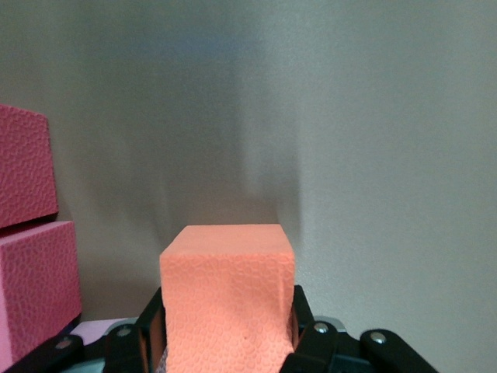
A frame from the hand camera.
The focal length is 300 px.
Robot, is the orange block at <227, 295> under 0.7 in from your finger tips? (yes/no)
no
